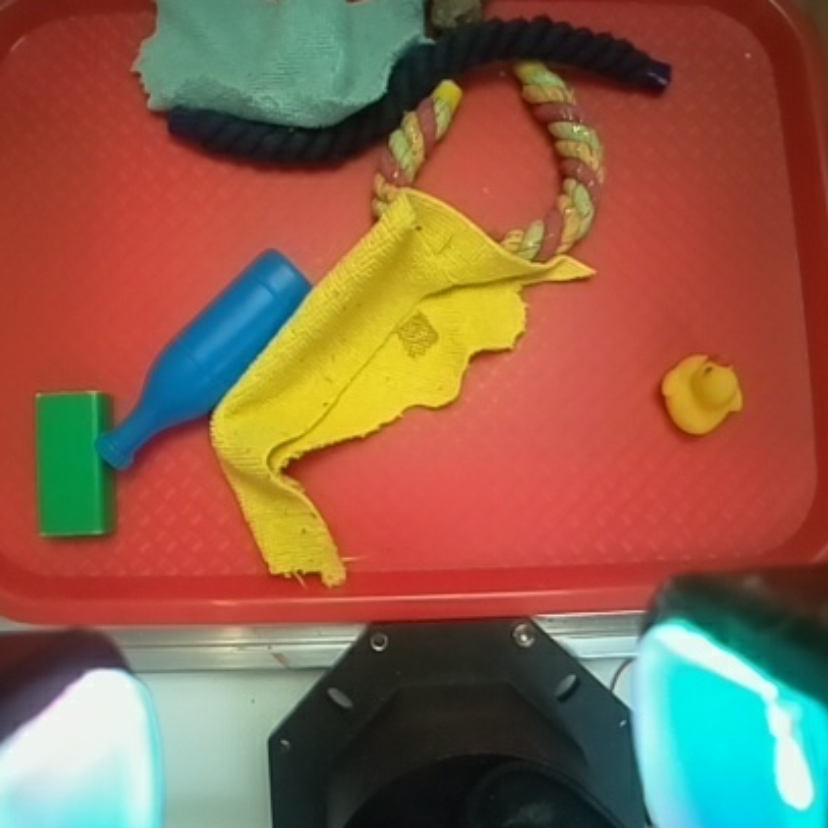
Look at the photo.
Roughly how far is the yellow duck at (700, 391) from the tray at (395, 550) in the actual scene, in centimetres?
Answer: I'd say 14.6 cm.
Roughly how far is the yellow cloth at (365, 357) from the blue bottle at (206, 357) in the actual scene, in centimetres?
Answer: I'd say 6.4 cm.
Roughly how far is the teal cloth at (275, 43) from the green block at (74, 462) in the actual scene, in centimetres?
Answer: I'd say 19.7 cm.
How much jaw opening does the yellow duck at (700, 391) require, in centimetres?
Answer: Around 3.2 cm across.
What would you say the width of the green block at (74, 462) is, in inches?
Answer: Somewhere near 1.1 in.
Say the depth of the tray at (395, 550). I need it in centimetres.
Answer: 28.5 cm, roughly.
